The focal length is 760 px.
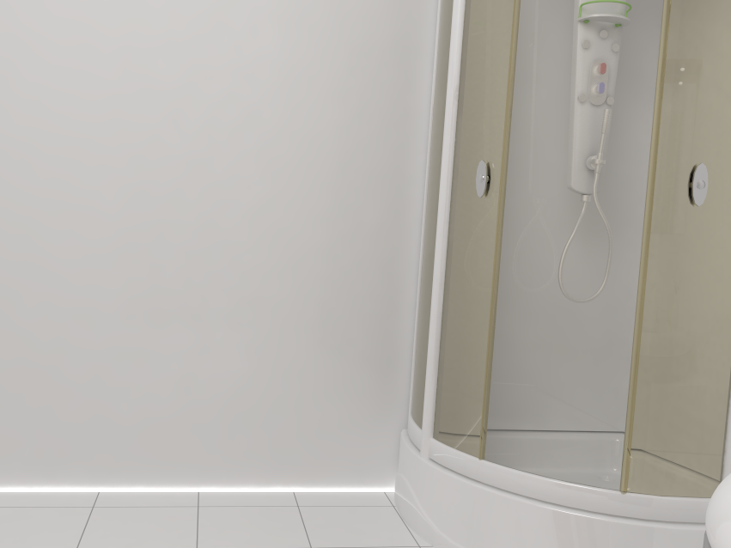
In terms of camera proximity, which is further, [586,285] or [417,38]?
[586,285]

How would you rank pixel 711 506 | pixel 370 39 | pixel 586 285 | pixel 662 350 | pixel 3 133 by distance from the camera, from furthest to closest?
pixel 586 285 → pixel 370 39 → pixel 3 133 → pixel 662 350 → pixel 711 506

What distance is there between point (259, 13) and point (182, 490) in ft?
5.47

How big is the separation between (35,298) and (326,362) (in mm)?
1006

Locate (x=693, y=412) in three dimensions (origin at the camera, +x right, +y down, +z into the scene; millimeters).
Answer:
(855, 362, 2006)

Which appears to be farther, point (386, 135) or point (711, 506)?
point (386, 135)

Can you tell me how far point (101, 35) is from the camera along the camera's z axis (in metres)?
2.48

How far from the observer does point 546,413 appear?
9.44 ft

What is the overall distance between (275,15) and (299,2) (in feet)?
0.31

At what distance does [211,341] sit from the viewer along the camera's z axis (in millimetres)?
2625

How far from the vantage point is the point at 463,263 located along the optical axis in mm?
2301

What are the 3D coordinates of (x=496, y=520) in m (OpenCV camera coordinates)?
(0.37, 0.70, 2.16)

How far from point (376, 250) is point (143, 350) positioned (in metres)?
0.88

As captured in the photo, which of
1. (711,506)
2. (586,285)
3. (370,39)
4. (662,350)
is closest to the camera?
(711,506)

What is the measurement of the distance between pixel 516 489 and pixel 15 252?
174cm

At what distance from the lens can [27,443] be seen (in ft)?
8.28

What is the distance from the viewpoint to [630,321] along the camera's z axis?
9.58 ft

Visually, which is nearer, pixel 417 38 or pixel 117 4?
pixel 117 4

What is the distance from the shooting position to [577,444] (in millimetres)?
2846

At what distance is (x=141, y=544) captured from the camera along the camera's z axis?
86.4 inches

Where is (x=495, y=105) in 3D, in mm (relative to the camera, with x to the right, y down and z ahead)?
(374, -487, 2207)

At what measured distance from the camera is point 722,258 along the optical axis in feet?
6.52

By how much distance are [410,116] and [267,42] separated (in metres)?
0.56
